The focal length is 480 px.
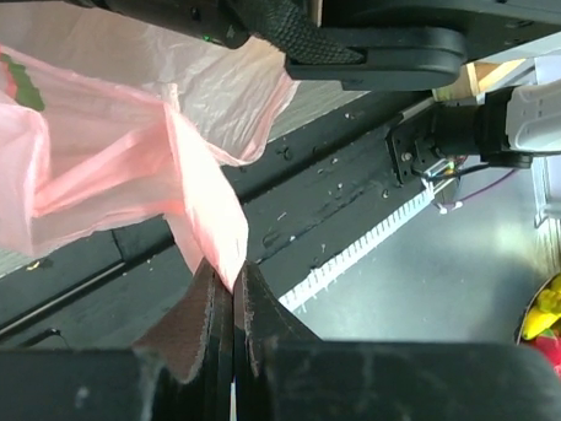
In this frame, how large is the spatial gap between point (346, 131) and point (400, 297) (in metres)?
0.227

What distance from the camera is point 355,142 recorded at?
0.546 m

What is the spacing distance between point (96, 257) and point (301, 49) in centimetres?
28.3

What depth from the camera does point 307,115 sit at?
1.618ft

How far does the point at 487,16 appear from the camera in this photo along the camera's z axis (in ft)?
0.432

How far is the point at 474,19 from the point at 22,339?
0.339 m

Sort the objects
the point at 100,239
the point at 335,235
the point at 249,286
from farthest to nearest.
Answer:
the point at 335,235, the point at 100,239, the point at 249,286

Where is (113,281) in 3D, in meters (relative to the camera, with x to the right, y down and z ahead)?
(-0.131, 0.056, 0.370)

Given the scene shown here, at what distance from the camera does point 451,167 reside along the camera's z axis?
0.654 metres

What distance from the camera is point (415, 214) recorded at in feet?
2.071

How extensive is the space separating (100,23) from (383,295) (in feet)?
1.449

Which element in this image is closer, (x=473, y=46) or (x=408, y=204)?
(x=473, y=46)

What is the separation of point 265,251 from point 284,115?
13.3cm

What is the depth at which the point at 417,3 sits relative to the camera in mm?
127

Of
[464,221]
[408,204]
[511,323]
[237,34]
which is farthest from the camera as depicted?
[511,323]

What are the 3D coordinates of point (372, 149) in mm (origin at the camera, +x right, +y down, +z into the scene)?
(105, -71, 564)

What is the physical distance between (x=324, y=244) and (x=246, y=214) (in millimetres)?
110

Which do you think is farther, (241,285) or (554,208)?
(554,208)

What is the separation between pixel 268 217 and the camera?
1.544 feet

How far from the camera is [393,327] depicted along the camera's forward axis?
623 millimetres

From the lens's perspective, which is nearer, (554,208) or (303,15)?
(303,15)

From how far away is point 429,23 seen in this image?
5.35 inches

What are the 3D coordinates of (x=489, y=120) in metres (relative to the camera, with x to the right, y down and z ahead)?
(0.232, -0.101, 0.555)
